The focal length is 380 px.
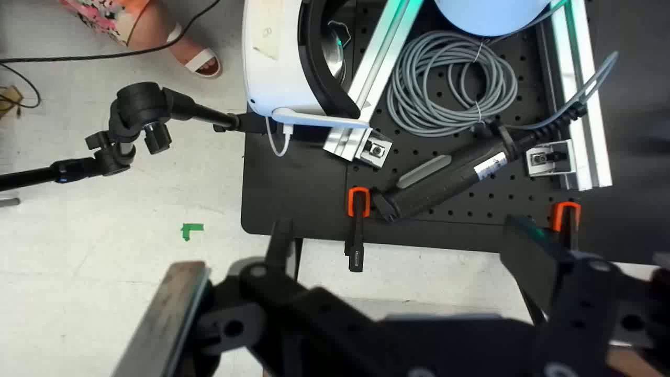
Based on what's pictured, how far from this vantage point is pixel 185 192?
1.371 meters

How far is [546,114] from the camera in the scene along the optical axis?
21.45 inches

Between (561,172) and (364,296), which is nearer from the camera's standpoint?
(561,172)

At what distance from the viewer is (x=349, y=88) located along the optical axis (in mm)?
533

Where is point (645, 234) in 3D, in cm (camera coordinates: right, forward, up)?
(45.2, 55.8, -6.6)

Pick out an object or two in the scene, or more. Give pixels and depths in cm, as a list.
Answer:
- black bench [293, 183]: 56.8 cm

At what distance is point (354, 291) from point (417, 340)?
4.365ft

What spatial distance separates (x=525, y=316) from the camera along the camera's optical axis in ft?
4.419

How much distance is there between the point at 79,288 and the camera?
1.410 m

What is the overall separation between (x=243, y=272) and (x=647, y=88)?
671mm

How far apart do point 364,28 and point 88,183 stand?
1.267m

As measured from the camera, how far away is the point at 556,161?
528mm

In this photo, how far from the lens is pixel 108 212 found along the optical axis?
1.390 meters

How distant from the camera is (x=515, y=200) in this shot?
0.555 meters

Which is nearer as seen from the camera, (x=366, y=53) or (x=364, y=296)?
(x=366, y=53)

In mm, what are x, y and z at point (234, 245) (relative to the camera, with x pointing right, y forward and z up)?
(-357, 1377, -199)

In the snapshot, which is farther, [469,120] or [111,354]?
[111,354]

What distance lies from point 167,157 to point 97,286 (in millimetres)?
544
